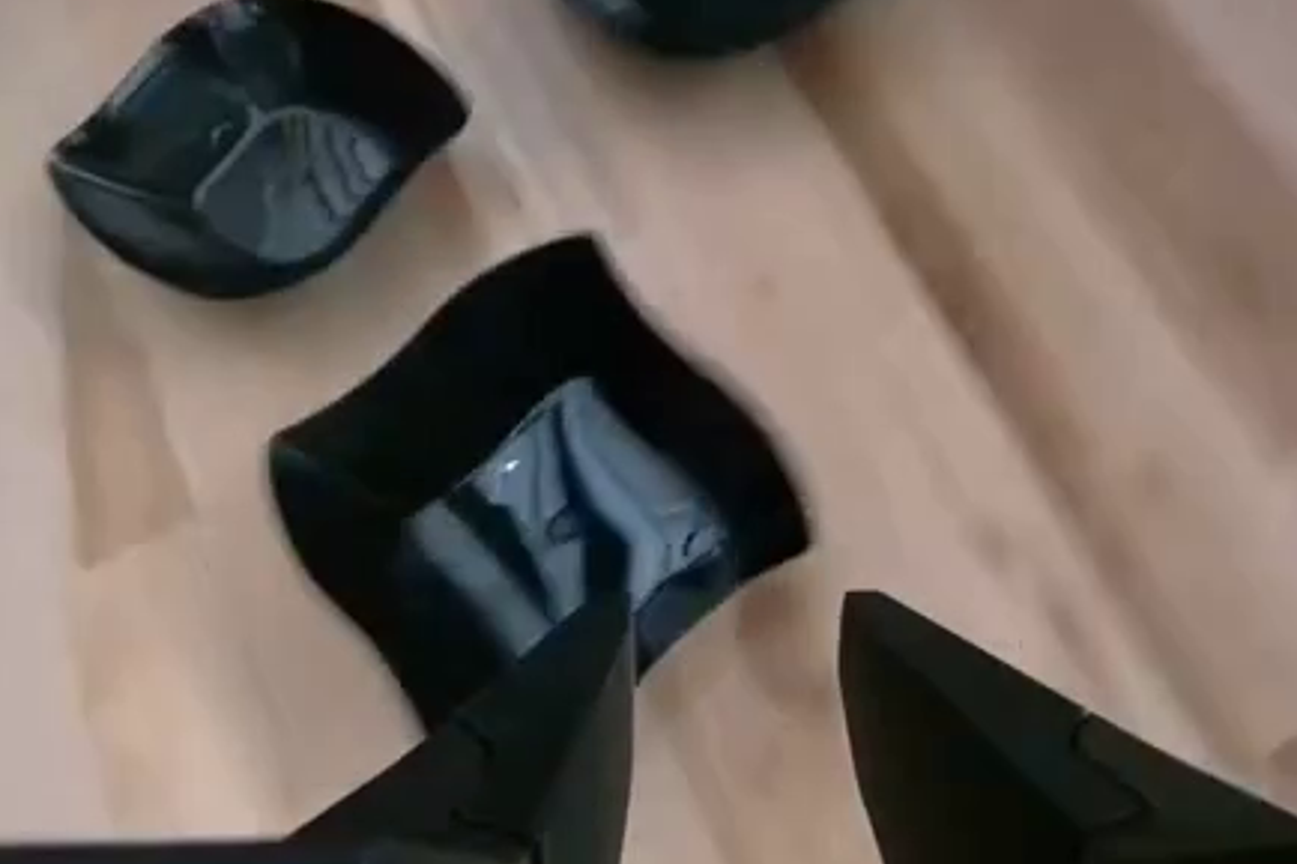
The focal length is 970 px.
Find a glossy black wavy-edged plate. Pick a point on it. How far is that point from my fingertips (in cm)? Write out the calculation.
Where the fingertips would meet: at (748, 625), depth ≈ 10.9 cm
Glossy black wavy-edged plate: at (276, 115), depth ≈ 25.1 cm
Ahead = object depth - fingertip depth = 25.1 - 10.9 = 14.2 cm
Right of the fingertips ≈ -11.0 cm
Down from the fingertips ≈ -10.9 cm
Distance = sqrt(ahead^2 + right^2 + down^2) = sqrt(14.2^2 + (-11.0)^2 + (-10.9)^2) = 21.0 cm
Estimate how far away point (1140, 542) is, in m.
0.200
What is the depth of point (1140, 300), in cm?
21.5
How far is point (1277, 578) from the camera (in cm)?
19.3
